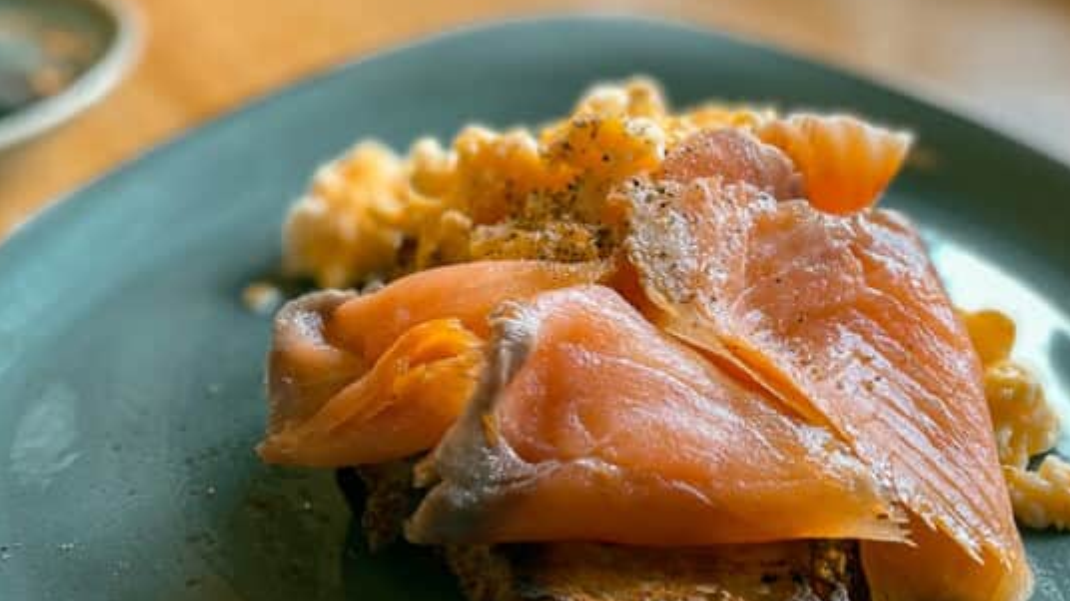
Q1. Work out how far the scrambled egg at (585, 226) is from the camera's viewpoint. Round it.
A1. 41 centimeters

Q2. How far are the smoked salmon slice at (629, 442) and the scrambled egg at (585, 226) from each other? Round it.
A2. 6 centimeters

